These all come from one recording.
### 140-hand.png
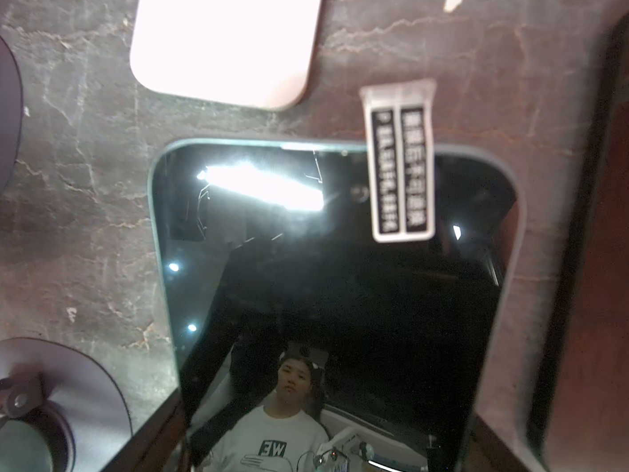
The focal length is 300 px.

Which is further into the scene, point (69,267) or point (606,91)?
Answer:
That's point (69,267).
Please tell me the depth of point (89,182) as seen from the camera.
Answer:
It's about 4.6 inches away.
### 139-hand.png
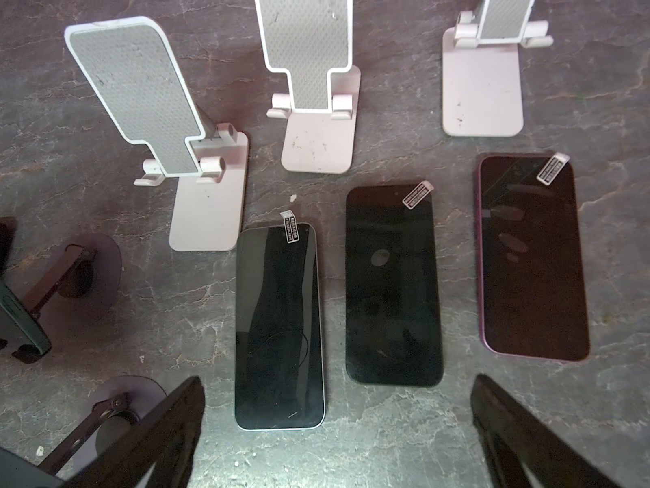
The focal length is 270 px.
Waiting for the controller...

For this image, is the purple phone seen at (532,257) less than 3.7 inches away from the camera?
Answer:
no
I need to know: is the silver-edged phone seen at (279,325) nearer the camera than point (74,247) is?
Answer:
yes
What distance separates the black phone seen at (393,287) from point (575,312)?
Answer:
Straight line: 5.0 inches.
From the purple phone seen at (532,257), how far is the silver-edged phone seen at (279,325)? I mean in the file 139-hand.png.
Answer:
Best guess: 7.9 inches.
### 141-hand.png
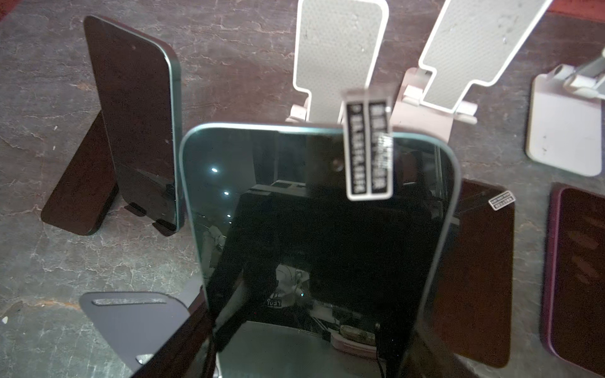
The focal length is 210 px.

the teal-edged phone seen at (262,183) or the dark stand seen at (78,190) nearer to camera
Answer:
The teal-edged phone is closest.
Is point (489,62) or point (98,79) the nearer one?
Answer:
I'd say point (98,79).
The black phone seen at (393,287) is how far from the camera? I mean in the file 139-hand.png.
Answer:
8.5 inches, roughly.
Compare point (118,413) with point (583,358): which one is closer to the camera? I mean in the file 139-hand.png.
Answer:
It's point (583,358).
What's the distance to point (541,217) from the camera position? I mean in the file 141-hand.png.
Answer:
Depth: 8.4 inches.
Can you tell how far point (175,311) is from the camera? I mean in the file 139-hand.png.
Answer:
Close to 9.7 inches.
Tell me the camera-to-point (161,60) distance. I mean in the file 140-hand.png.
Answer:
Depth: 4.2 inches.
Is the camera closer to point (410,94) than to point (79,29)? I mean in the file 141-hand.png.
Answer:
yes
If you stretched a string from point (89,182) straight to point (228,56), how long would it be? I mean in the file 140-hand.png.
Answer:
Somewhere around 2.9 inches.
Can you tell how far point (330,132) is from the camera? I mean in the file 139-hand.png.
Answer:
It's roughly 10.0 inches from the lens.
